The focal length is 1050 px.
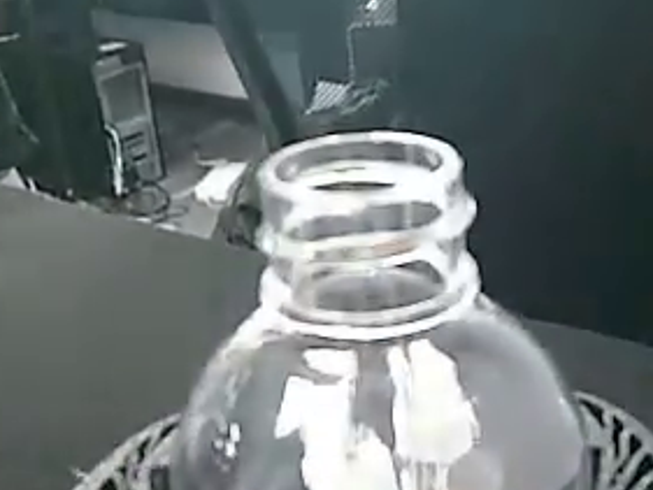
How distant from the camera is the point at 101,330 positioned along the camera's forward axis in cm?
55.8

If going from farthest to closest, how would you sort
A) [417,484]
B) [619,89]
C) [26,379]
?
[619,89]
[26,379]
[417,484]

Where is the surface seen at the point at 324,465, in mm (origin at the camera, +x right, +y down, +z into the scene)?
(0, 23, 108)

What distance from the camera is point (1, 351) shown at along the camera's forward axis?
551 millimetres

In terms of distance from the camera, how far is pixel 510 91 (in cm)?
71.3

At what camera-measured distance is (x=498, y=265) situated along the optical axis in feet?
2.613

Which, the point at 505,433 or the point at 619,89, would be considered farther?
the point at 619,89

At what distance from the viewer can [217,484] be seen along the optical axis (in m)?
0.114

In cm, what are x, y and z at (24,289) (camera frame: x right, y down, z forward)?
(-16.6, 2.4, 60.6)

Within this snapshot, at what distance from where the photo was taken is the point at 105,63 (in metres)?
2.367

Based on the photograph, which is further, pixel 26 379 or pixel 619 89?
pixel 619 89

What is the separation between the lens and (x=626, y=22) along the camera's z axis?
25.73 inches

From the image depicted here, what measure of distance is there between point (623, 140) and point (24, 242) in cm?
39.0

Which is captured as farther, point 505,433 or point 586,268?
point 586,268

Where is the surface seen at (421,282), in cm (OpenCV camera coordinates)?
(1.0, 0.4, 10.9)

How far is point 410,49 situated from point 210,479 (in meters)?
0.640

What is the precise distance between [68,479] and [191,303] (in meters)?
0.138

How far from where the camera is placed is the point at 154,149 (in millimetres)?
2492

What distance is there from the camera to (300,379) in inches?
4.41

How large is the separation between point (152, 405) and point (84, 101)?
1.966m

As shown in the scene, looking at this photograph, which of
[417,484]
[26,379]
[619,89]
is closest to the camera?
[417,484]

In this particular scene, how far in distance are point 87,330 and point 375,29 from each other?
0.304 metres
